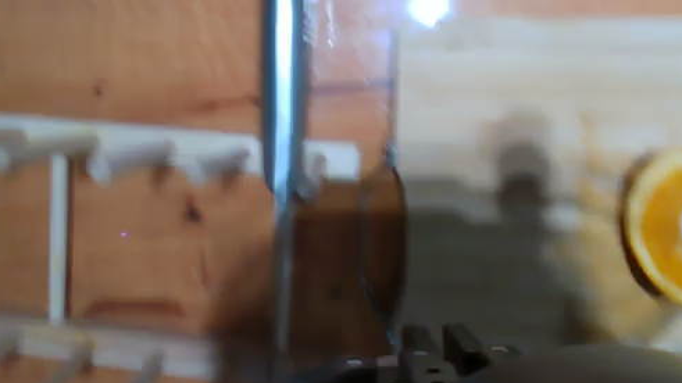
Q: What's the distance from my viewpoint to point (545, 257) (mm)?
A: 350 mm.
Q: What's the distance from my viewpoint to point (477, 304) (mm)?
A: 355 mm.
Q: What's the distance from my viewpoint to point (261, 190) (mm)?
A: 369 mm.
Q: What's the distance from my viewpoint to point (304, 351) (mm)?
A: 376 mm.
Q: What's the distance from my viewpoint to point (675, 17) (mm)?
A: 336 mm.
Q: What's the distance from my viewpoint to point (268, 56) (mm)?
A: 263 mm.
